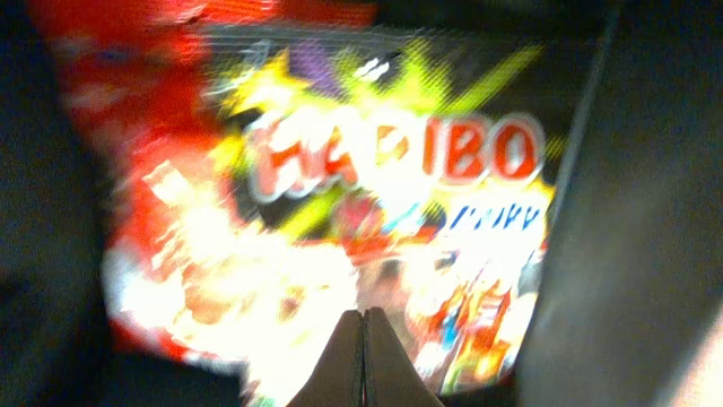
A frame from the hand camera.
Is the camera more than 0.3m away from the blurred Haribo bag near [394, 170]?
no
